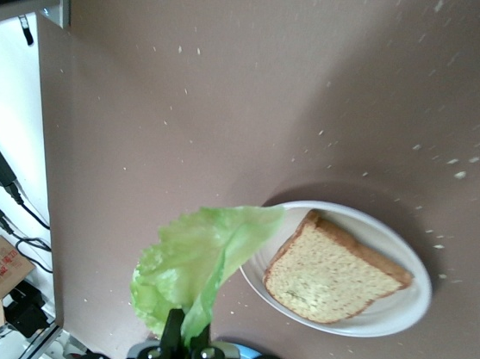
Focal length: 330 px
(1) in the image, relative to the lettuce, is the bread left or right?
Solution: right
(2) Which horizontal direction in the frame leads the plate seen at x=394, y=313 to the lettuce?
Solution: left
(3) hey, quick one: if someone slid the lettuce over to the plate seen at x=394, y=313, would it be getting closer to the camera or farther from it?
Solution: farther
(4) Is the bread over 7 cm wide? Write 1 for yes and 0 for no.
Solution: 1
(5) Measured from the camera, is the bread farther or closer than the lettuce?
Solution: farther
